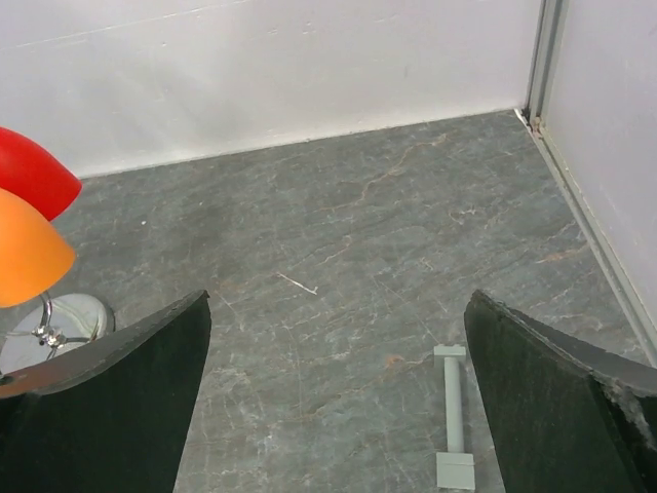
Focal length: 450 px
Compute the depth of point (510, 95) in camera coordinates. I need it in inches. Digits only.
29.5

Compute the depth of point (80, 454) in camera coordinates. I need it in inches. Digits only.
3.0

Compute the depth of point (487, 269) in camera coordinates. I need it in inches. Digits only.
21.3

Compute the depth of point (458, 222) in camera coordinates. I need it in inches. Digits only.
23.6

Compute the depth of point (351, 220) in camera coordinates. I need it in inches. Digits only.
25.3

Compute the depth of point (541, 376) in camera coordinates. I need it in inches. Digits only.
3.6

